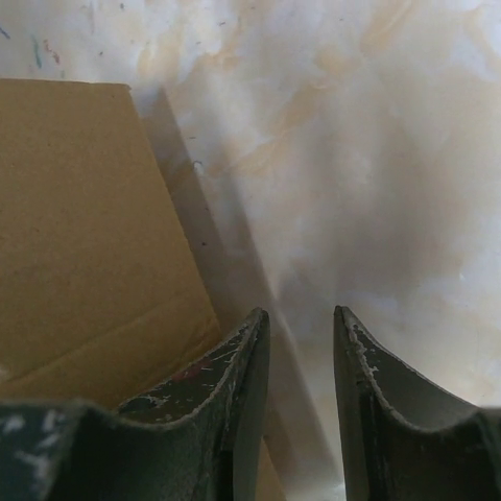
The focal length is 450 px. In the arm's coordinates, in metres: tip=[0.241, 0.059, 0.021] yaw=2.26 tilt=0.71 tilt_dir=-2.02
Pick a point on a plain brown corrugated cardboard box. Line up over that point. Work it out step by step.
Plain brown corrugated cardboard box: at (19, 157)
Where the gripper would land: (311, 305)
Gap right in the image ≈ -0.053 m
Gap up in the image ≈ 0.052 m
Image right, in the arm's axes = (cos(yaw), sin(yaw)) = (cos(2.26), sin(2.26)) = (-0.636, 0.772)
Image up, in the arm's axes = (-sin(yaw), cos(yaw)) = (-0.772, -0.636)
Move = gap right × image right + gap up × image up = -0.053 × (-0.636, 0.772) + 0.052 × (-0.772, -0.636) = (-0.006, -0.074) m
Target = tip + move = (0.241, 0.059) + (-0.006, -0.074) = (0.235, -0.015) m
Distance to move = √((-0.006)² + (-0.074)²) = 0.074 m
Lined up before the move (within 0.02 m)? 0.074 ≥ 0.02, so no
